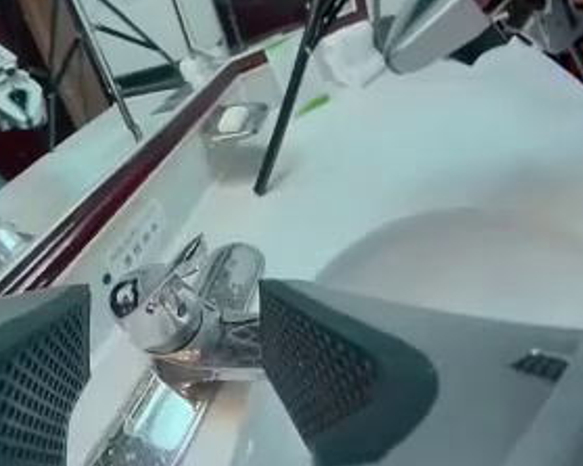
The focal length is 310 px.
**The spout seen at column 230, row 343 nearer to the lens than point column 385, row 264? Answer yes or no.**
yes

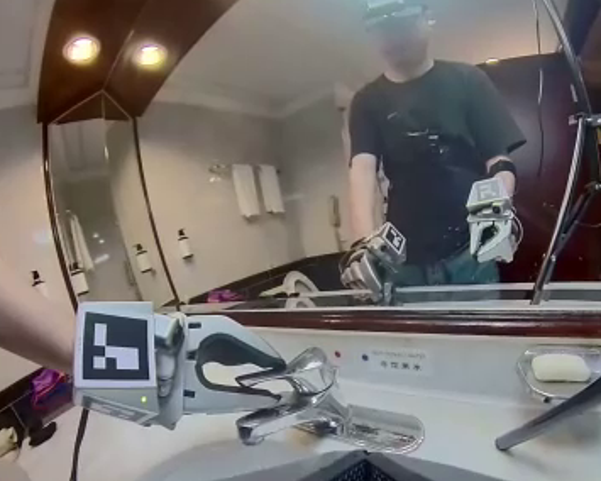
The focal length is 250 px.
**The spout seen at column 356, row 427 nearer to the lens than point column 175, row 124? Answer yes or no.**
yes

